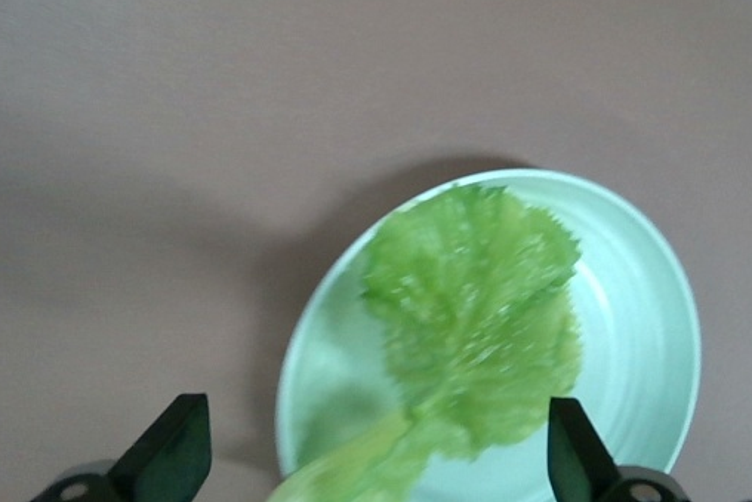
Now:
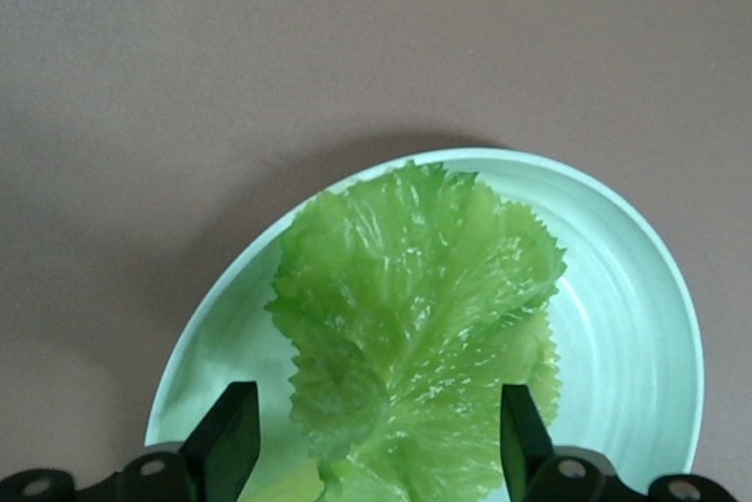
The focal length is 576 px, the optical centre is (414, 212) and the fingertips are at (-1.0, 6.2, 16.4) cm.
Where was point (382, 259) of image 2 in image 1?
[439, 258]
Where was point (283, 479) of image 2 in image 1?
[378, 420]
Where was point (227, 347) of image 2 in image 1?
[333, 327]
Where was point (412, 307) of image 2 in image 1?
[463, 292]
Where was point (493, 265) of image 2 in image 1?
[522, 256]
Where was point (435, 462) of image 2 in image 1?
[488, 411]
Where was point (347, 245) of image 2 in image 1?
[413, 248]
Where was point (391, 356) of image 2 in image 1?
[450, 329]
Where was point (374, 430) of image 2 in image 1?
[441, 385]
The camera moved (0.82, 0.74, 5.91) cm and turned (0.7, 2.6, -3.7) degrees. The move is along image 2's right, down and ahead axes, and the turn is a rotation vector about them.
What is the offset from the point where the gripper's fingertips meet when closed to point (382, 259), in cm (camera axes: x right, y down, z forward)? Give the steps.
Match in image 1: (439, 258)
Lens distortion: small
Corrected for the turn = (439, 258) rotated by (-0.7, -2.6, 3.7) degrees = (410, 266)
Shift in x = 410 - 382 = 28 px
Pixels from centre = 410 - 414 = -4 px
Depth = (focal length * move right - pixels from centre * move ahead) / shift = (576 * 0.82 - (-4) * 5.91) / 28 = (472.32 - (-23.64)) / 28 = 495.96 / 28 = 17.7 cm
Right of the camera = (x - centre x) * depth / focal length = (382 - 414) * 17.7 / 576 = -1.0 cm
Down from the camera = (y - centre y) * depth / focal length = (259 - 212) * 17.7 / 576 = 1.4 cm
From the fingertips = (right, down, depth) - fingertips = (-1.0, 1.4, 17.7) - (-1.0, 6.2, 16.4) = (0.0, -4.8, 1.3) cm
Between the fingers? no
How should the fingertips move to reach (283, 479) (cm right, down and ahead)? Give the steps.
Match in image 1: (378, 420)
Lens distortion: small
Corrected for the turn = (378, 420) rotated by (-0.7, -2.6, 3.7) degrees = (338, 425)
Shift in x = 338 - 283 = 55 px
Pixels from centre = 338 - 414 = -76 px
Depth = (focal length * move right - pixels from centre * move ahead) / shift = (576 * 0.82 - (-76) * 5.91) / 55 = (472.32 - (-449.16)) / 55 = 921.48 / 55 = 16.8 cm
Right of the camera = (x - centre x) * depth / focal length = (283 - 414) * 16.8 / 576 = -3.8 cm
Down from the camera = (y - centre y) * depth / focal length = (479 - 212) * 16.8 / 576 = 7.8 cm
From the fingertips = (right, down, depth) - fingertips = (-3.8, 7.8, 16.8) - (-1.0, 6.2, 16.4) = (-2.8, 1.6, 0.4) cm
Between the fingers? maybe
